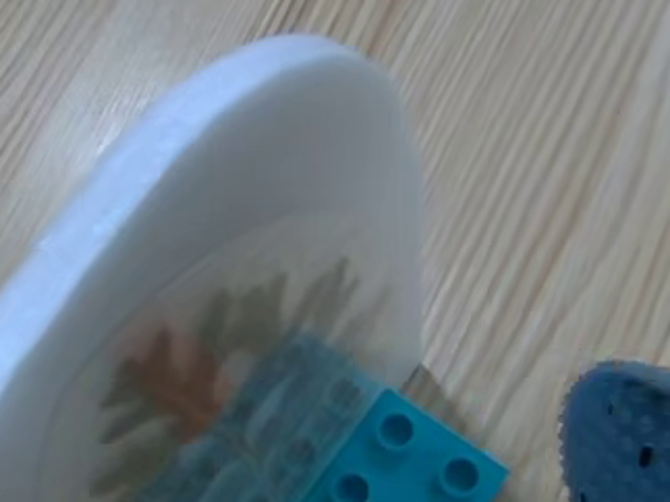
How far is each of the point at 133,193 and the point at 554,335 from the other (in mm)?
151

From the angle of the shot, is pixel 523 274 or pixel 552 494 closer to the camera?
pixel 552 494

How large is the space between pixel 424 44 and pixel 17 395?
19.4 cm

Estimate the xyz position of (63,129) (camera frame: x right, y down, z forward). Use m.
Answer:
(-0.085, -0.038, 0.253)

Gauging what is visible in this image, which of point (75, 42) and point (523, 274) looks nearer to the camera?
point (523, 274)

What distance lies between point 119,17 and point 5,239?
81 millimetres

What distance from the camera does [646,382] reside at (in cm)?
10.4

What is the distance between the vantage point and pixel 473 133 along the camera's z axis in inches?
9.12

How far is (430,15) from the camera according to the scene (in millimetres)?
248

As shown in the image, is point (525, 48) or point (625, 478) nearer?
point (625, 478)

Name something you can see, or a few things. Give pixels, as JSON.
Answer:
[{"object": "card", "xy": [175, 413]}]

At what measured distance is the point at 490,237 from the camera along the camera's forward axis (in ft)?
0.720

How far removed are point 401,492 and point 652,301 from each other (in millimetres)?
79

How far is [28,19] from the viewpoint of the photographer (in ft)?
0.893

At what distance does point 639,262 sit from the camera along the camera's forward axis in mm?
211

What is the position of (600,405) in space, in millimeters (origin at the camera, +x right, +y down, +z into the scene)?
(35, 21, 113)

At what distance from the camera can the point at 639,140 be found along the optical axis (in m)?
0.224

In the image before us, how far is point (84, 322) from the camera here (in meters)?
0.077
